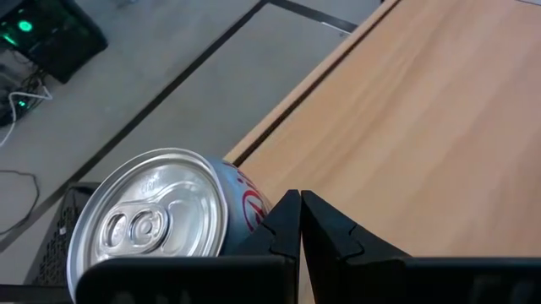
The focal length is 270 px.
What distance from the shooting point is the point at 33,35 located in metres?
1.835

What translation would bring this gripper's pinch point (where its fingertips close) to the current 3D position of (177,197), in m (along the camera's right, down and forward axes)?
(-0.049, -0.002, 0.001)

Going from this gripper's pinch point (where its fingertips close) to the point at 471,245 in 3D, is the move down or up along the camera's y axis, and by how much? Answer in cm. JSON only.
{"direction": "down", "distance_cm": 3.4}

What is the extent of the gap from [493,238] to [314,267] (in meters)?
0.137

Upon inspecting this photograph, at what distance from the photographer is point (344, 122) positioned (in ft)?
0.746

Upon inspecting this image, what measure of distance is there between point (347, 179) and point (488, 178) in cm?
8.8

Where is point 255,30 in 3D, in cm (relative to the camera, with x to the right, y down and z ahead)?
(-11.3, -80.7, 176.3)

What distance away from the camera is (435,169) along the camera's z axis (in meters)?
0.186

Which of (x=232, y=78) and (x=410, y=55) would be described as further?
(x=232, y=78)

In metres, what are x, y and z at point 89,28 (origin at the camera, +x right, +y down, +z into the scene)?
(-1.367, -0.947, 2.011)

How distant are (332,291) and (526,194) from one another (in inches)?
6.55

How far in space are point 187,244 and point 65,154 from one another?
2.129 meters

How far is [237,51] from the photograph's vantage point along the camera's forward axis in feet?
5.634

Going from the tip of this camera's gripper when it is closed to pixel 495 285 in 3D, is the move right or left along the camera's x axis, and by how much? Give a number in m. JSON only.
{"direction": "right", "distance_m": 0.019}

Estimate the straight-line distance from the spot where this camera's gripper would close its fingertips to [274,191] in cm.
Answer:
11.0

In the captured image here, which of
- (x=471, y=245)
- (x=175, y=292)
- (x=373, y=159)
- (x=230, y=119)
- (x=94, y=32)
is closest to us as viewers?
(x=175, y=292)

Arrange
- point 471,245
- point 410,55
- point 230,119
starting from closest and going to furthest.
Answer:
point 471,245
point 410,55
point 230,119

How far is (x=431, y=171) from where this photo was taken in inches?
7.31

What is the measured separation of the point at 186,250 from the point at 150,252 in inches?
0.59

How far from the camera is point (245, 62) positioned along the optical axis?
164.1cm

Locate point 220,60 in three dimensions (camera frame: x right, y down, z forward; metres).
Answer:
(-0.335, -0.603, 1.727)

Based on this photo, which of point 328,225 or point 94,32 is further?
point 94,32

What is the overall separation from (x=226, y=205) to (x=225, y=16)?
7.027 feet

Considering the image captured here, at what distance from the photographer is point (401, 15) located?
0.854 ft

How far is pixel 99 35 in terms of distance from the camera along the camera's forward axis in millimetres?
2098

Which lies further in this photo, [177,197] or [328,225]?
[177,197]

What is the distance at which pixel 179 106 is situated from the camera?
1.635 m
